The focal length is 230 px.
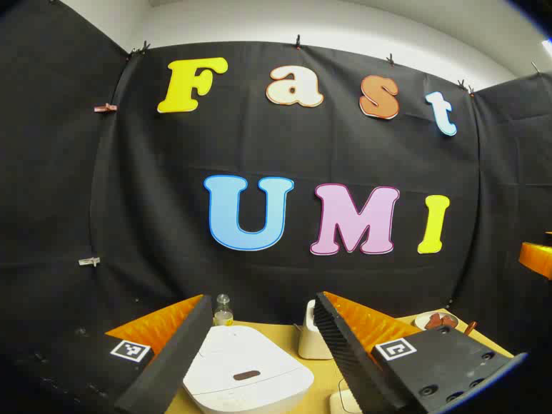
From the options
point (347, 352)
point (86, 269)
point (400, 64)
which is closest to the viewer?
point (347, 352)

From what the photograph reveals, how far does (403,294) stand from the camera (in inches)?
31.10

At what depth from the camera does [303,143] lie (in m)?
0.839

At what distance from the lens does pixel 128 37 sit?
712 mm

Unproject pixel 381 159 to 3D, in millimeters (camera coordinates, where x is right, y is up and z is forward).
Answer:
(430, 209, 836)

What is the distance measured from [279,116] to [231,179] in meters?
0.339

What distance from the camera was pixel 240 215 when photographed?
829mm

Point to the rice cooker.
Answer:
(246, 374)

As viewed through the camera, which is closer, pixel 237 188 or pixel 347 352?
pixel 347 352

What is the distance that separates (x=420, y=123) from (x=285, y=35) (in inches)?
31.90

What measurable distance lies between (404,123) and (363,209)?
1.550 feet

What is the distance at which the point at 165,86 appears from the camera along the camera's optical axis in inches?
30.84

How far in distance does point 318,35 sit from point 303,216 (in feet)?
3.400

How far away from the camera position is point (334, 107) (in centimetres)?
83.5

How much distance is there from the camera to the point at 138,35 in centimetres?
76.1

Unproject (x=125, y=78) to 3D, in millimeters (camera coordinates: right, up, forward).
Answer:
(-719, 696, 756)

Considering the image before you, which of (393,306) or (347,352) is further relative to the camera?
(393,306)

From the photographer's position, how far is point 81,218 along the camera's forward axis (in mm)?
676
